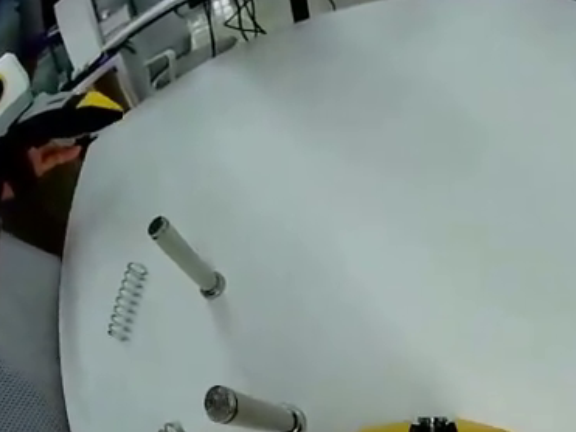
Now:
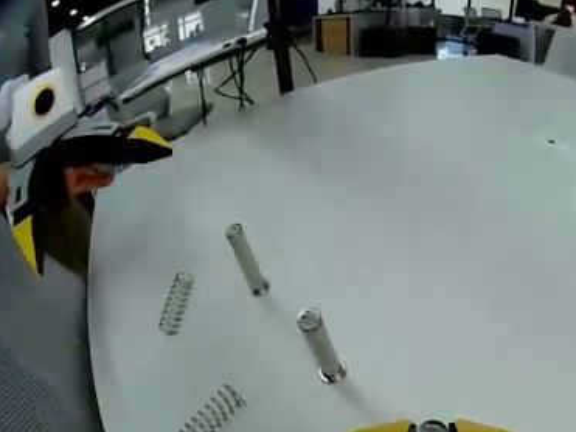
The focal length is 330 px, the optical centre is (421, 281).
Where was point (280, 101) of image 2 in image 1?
[290, 32]
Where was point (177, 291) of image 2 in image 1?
[129, 285]
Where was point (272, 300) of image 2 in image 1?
[225, 304]
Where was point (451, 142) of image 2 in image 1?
[485, 80]
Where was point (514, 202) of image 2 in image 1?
[563, 171]
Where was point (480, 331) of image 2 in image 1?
[492, 381]
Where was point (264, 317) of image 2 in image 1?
[214, 327]
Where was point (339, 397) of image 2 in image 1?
out of view
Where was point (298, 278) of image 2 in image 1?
[257, 275]
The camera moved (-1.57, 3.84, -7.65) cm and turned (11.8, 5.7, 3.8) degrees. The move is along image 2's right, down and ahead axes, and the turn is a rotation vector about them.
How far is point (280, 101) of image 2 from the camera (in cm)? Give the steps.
Match in image 1: (290, 32)
Lens distortion: too large to triangulate
Estimated depth ≈ 52.5 cm
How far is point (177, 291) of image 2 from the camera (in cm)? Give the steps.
Match in image 1: (129, 285)
Lens distortion: too large to triangulate
Estimated depth ≈ 21.5 cm
